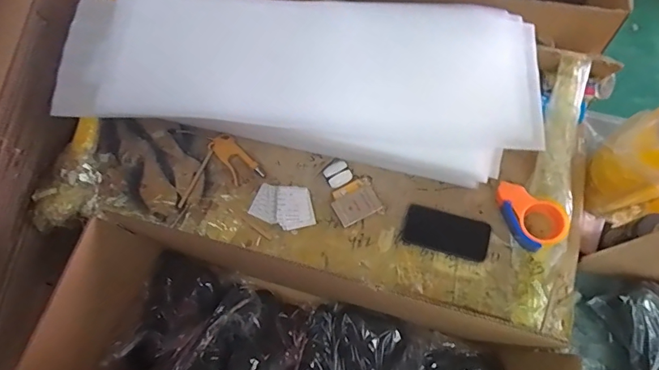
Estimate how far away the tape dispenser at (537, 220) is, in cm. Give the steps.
Edge pixels: (496, 199), (568, 234)
Physical size parallel to the image plane: about 15.2 cm
Apparent size = sqrt((568 - 496)^2 + (234 - 199)^2) = 80 px
Focal length: about 420 px
Distance = focal length * physical size / apparent size = 420 * 15.2 / 80 = 79.8 cm
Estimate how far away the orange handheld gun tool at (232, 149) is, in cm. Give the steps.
Edge pixels: (211, 139), (264, 176)
Physical size parallel to the image plane: about 13.6 cm
Apparent size = sqrt((264 - 211)^2 + (176 - 139)^2) = 65 px
Distance = focal length * physical size / apparent size = 420 * 13.6 / 65 = 87.9 cm
